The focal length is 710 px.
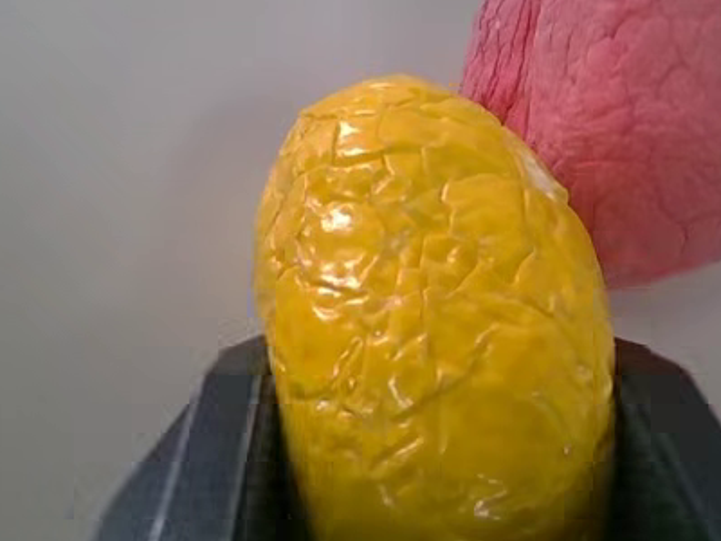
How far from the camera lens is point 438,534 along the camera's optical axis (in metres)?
0.063

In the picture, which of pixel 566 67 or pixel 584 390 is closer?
pixel 584 390

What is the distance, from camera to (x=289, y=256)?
77 millimetres

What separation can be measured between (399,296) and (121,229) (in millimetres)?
66

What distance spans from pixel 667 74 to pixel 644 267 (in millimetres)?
28

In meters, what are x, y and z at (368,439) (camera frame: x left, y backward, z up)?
(-0.001, -0.065, -0.016)

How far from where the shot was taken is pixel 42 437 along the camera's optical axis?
9.6 cm

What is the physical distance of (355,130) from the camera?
0.081 meters

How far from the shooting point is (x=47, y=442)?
0.312 feet

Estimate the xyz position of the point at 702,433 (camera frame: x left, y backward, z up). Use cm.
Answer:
(-3.3, -6.8, -1.6)

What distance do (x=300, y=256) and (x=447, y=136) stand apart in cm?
2.1

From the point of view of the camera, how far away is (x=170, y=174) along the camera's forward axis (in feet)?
0.414

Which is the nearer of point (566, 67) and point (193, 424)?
point (193, 424)

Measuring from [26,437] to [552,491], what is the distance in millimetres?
71

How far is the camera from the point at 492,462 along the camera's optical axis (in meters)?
0.063

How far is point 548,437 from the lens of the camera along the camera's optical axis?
6.5 centimetres

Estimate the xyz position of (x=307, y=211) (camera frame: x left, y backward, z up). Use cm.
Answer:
(0.6, -7.8, 0.6)

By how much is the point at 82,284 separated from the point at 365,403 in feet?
0.211

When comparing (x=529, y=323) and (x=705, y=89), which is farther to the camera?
(x=705, y=89)

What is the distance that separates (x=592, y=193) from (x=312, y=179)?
45mm

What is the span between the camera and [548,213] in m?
0.078
